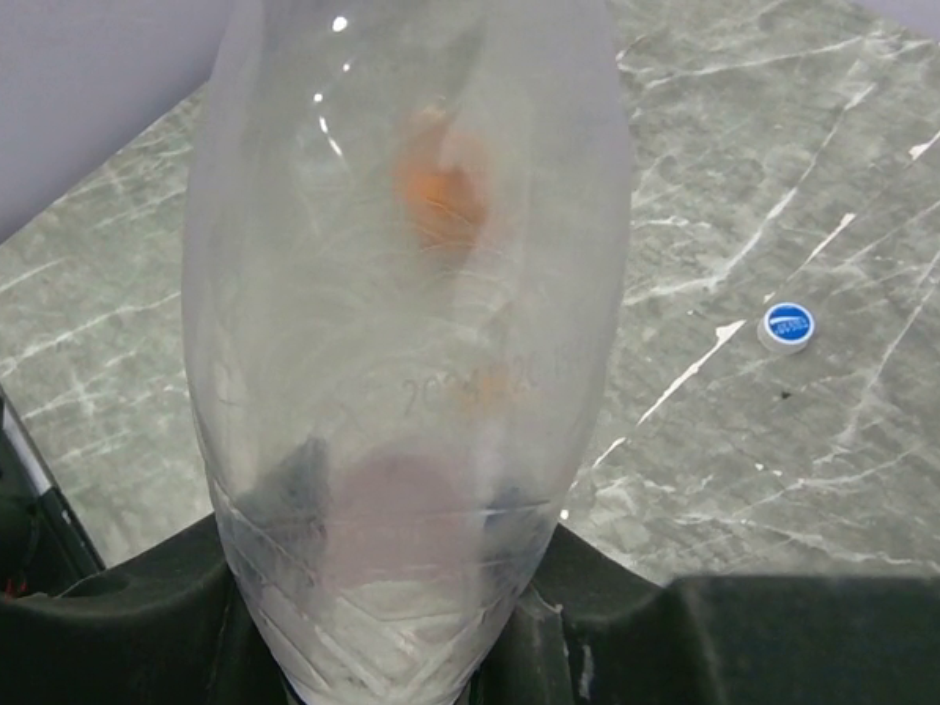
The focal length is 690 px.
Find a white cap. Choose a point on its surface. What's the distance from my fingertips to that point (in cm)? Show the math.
Where the fingertips would meet: at (393, 460), depth ≈ 14.9 cm
White cap: at (784, 331), depth ≈ 42.9 cm
Forward = object depth - fingertip depth = 42.9 - 14.9 = 28.0 cm
Right of the fingertips ≈ 23.6 cm
Down from the fingertips ≈ -4.6 cm
Straight-line distance = sqrt(forward^2 + right^2 + down^2) = sqrt(28.0^2 + 23.6^2 + (-4.6)^2) = 36.9 cm
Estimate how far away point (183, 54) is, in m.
0.638
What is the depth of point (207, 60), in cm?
65.8
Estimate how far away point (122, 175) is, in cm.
62.2
